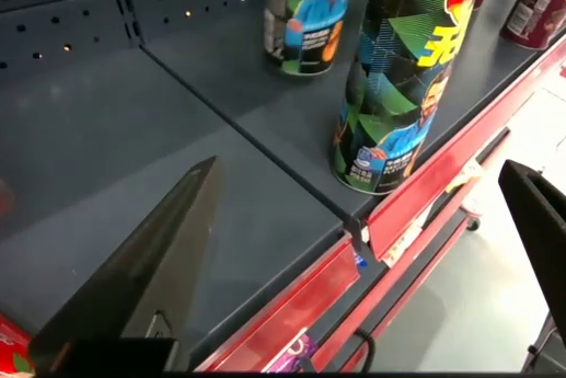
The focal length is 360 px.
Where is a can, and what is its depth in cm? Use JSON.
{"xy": [418, 14], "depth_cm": 18.3}
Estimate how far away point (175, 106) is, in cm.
31.6
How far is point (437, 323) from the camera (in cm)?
118.6
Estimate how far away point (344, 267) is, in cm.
26.0
